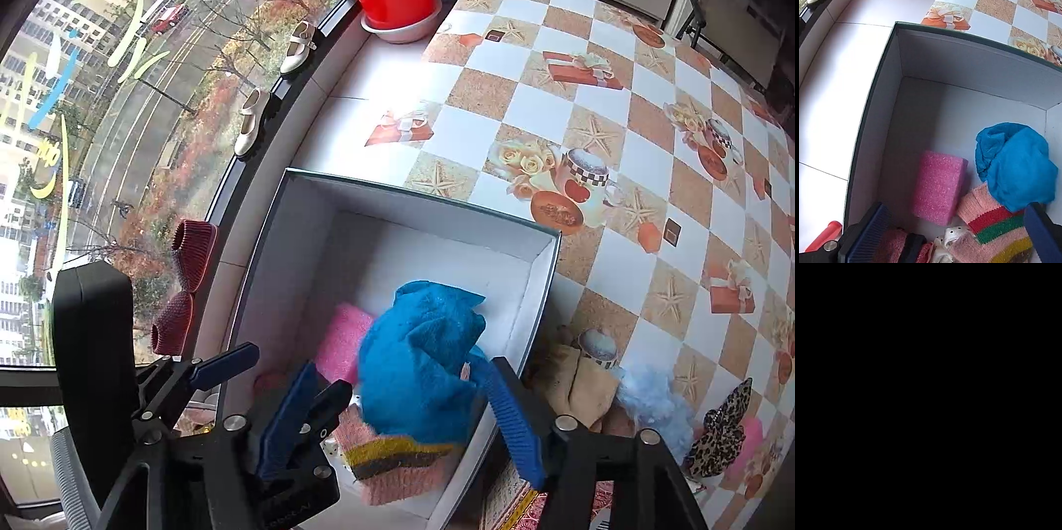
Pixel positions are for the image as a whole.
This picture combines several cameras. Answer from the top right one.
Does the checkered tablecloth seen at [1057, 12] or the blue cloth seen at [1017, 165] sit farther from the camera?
The checkered tablecloth, it's more distant.

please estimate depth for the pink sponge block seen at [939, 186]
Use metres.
It's roughly 0.194m from the lens.

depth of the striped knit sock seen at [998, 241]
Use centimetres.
Depth: 17.5cm.

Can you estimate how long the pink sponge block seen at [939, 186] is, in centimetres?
Around 7.1cm, longest side.

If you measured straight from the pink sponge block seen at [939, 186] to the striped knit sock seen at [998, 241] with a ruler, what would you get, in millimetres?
It's about 80mm.

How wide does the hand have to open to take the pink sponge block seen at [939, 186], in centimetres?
The pink sponge block seen at [939, 186]: about 4.6cm.

